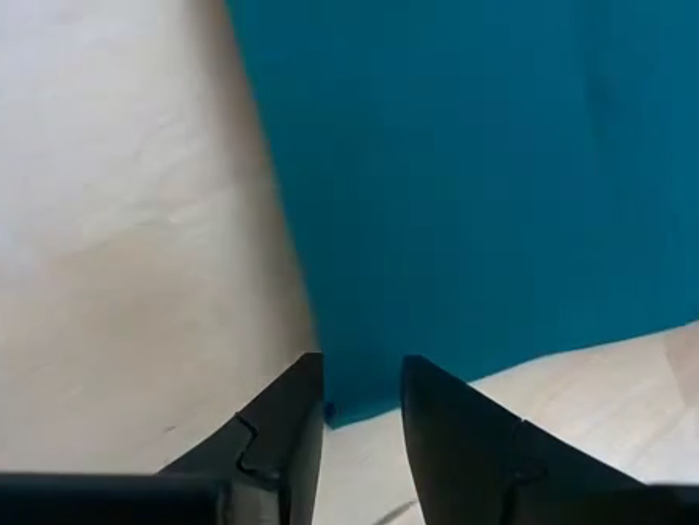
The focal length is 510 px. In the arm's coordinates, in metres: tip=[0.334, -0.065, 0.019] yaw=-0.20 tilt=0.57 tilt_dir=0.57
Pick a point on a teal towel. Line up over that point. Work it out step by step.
Teal towel: pixel (539, 151)
Going straight down, the gripper lands at: (313, 364)
Error right in the picture ≈ 0.073 m
Error up in the picture ≈ 0.063 m
Picture right, in the arm's axes = (cos(yaw), sin(yaw)) = (cos(-0.20), sin(-0.20)) = (0.980, -0.199)
Picture up, in the arm's axes = (-sin(yaw), cos(yaw)) = (0.199, 0.980)
Move = error right × picture right + error up × picture up = 0.073 × (0.980, -0.199) + 0.063 × (0.199, 0.980) = (0.084, 0.047) m
Goal = tip + move = (0.334, -0.065) + (0.084, 0.047) = (0.418, -0.018) m
Length of the move = √(0.084² + 0.047²) = 0.096 m
Lined up already (within 0.02 m)? 0.096 ≥ 0.02, so no
